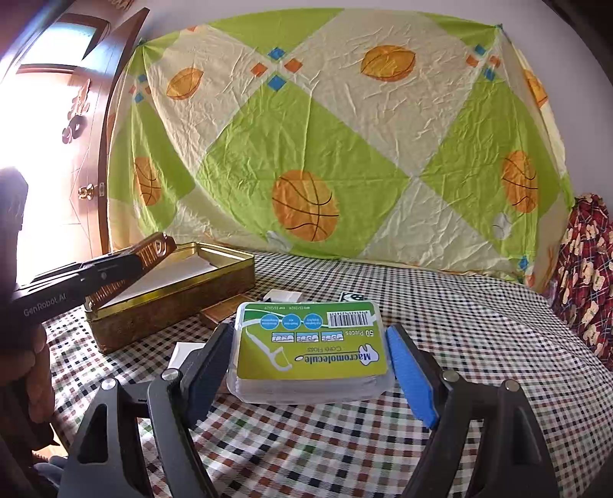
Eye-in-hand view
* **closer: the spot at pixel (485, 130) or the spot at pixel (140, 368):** the spot at pixel (140, 368)
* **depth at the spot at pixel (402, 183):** 45.7 centimetres
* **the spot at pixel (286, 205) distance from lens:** 51.8 centimetres
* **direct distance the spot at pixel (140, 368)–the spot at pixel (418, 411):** 23.4 centimetres
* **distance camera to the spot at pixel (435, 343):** 24.7 centimetres
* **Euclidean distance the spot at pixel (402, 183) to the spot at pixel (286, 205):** 26.2 centimetres
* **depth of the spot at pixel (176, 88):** 46.8 centimetres
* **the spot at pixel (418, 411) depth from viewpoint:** 6.9 centimetres
